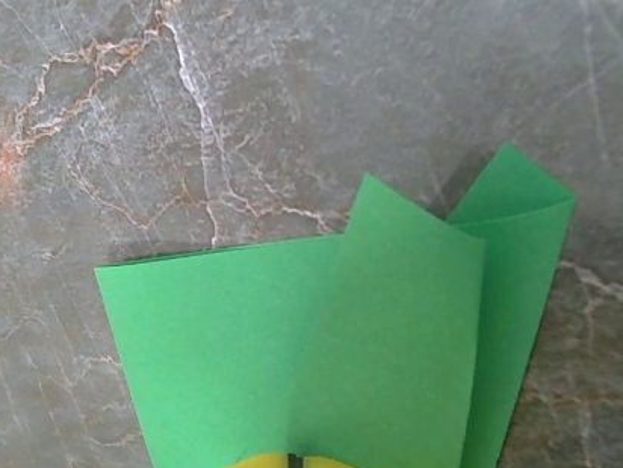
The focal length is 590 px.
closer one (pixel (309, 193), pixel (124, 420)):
Pixel (309, 193).
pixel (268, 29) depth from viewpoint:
7.8 cm.
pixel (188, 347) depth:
9.7 cm.
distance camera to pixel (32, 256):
12.9 cm.
